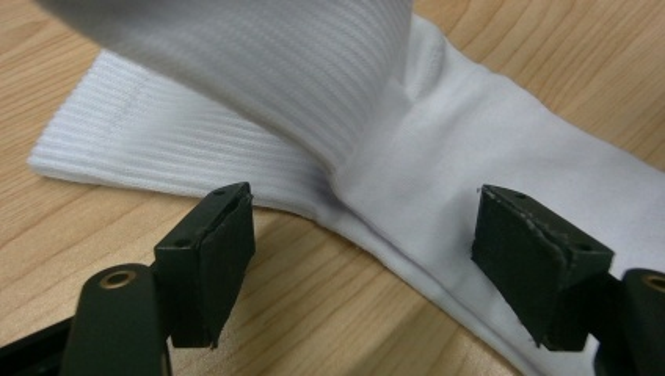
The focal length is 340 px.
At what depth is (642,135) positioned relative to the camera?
0.135m

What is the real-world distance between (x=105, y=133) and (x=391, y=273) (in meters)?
0.106

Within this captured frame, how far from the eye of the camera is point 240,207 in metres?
0.081

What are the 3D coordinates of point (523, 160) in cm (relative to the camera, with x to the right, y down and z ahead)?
(6.9, -1.0, 12.3)

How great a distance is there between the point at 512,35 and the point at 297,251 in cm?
14.7

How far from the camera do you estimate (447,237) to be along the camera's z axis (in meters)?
0.107

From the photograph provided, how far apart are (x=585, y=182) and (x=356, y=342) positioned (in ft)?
0.323

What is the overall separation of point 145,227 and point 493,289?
108mm

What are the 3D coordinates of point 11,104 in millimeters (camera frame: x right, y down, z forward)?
(-121, -32, 128)

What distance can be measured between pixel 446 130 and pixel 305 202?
0.193 ft

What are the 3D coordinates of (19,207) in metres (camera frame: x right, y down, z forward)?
(-0.100, 0.006, 0.108)

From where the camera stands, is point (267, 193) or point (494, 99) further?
point (494, 99)

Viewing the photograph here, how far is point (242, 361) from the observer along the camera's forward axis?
0.294 feet

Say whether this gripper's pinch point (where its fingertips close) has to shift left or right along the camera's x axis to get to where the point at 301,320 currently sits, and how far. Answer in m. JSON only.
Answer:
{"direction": "left", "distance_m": 0.018}

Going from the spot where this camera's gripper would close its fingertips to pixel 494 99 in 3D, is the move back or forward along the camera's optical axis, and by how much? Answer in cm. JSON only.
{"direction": "forward", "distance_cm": 2.1}

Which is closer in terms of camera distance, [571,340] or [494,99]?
[571,340]

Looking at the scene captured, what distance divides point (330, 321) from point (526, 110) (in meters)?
0.110

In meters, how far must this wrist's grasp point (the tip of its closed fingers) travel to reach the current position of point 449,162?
0.036

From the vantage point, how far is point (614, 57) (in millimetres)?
158

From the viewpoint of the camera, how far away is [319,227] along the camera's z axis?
0.109 meters

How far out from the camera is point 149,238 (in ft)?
0.344

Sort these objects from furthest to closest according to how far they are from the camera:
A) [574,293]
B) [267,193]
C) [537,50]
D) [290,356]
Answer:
[537,50] > [267,193] > [290,356] > [574,293]

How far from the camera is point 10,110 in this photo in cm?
12.6

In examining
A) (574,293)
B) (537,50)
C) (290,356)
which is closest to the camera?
(574,293)

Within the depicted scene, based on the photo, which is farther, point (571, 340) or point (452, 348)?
point (452, 348)

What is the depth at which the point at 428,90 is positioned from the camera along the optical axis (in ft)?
0.436

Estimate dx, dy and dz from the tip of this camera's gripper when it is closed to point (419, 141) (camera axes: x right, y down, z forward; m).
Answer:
(0.021, -0.024, 0.008)
